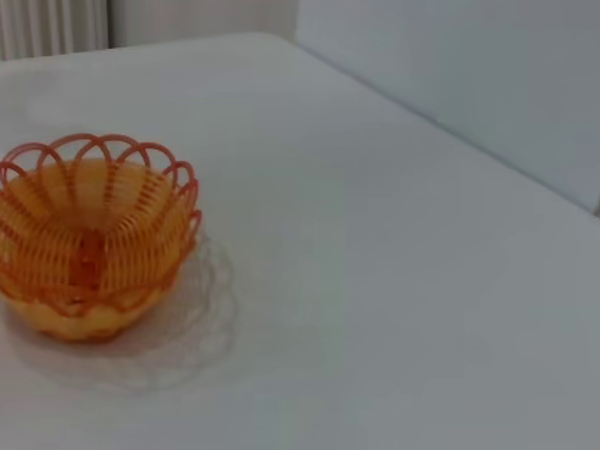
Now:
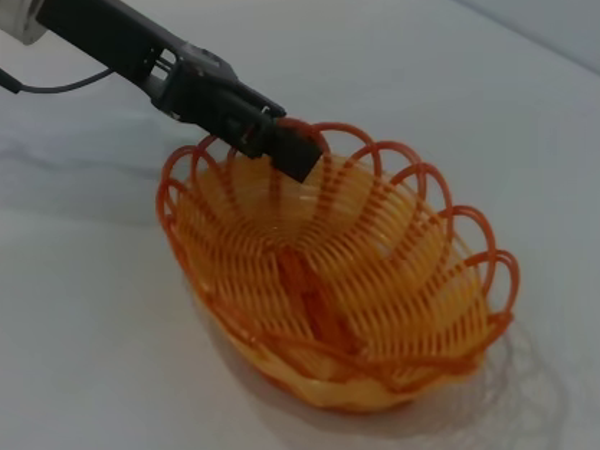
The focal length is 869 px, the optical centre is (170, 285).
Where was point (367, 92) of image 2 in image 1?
[302, 175]
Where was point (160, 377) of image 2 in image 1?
[104, 429]
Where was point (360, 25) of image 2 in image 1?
[298, 114]
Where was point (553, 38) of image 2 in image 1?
[470, 132]
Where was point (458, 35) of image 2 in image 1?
[386, 126]
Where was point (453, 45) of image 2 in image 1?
[381, 135]
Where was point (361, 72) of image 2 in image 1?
[298, 157]
